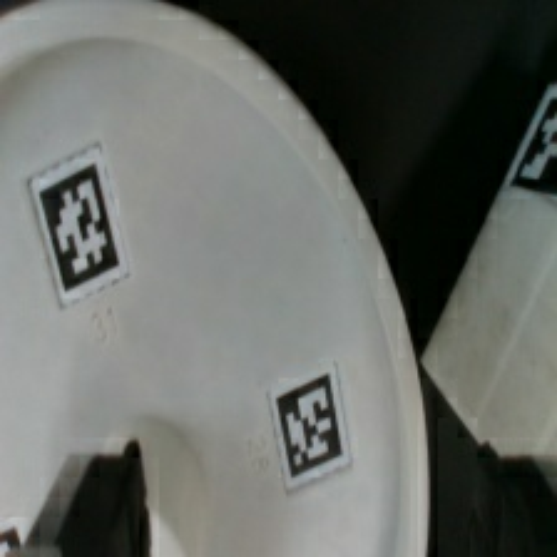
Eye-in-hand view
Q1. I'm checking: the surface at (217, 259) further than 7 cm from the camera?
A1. Yep.

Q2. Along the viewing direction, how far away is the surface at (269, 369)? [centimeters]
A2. Its depth is about 14.3 cm.

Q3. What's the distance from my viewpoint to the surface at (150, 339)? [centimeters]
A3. About 14.0 cm.

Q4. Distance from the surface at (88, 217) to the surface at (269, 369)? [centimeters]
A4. Somewhere around 6.8 cm.

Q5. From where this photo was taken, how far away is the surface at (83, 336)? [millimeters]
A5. The camera is 139 mm from the surface at (83, 336).

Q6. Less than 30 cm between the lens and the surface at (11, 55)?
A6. Yep.

